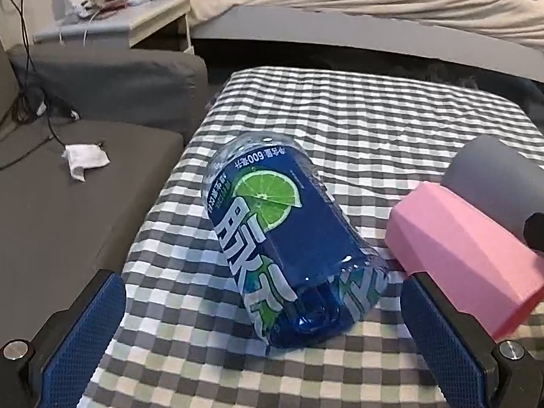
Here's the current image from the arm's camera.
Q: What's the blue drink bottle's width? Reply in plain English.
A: I'd estimate 6.0 centimeters.
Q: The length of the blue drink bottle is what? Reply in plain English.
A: Looks like 12.0 centimeters.
